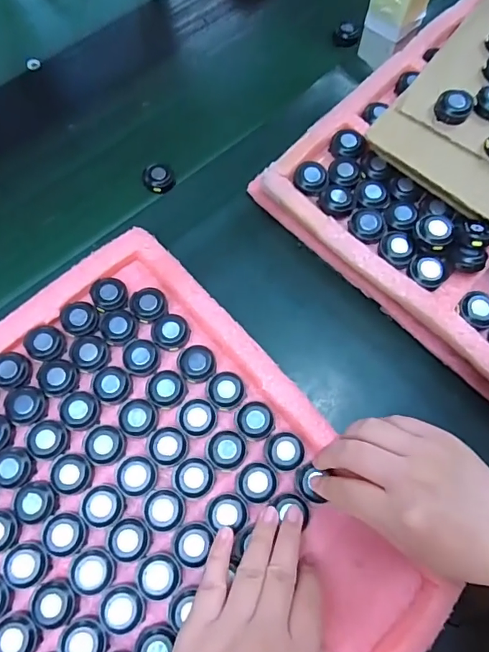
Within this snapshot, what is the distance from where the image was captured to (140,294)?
0.39 metres

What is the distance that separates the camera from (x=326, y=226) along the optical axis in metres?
0.38

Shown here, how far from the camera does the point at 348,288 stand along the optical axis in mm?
410

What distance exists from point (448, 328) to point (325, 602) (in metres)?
0.22

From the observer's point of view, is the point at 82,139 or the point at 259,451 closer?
the point at 259,451

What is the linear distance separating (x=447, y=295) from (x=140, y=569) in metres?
0.30

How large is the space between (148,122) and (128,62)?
9.4 centimetres

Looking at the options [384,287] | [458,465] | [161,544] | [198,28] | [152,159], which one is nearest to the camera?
[458,465]

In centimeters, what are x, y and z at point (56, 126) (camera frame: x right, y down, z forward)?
(-20.4, -21.7, 49.6)

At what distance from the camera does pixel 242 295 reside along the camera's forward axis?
39.1 centimetres

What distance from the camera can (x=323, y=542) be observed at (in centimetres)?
33.3

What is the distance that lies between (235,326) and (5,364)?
7.17 inches

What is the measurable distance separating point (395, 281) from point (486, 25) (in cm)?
27.6

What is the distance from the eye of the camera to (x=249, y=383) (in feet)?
1.21

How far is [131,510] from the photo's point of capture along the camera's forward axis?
0.34 m

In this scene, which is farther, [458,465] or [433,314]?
[433,314]

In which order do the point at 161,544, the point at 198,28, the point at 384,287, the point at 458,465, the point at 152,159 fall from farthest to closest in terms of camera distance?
the point at 198,28 → the point at 152,159 → the point at 384,287 → the point at 161,544 → the point at 458,465

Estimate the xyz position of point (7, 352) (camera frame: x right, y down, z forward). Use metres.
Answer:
(-0.189, 0.021, 0.364)

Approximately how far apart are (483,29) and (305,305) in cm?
31.0

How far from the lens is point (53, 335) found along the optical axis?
36.7cm

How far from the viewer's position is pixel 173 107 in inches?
19.93

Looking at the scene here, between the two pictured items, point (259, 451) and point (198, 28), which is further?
point (198, 28)

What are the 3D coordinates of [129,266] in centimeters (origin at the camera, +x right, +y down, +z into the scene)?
(-10.1, -5.2, 40.1)
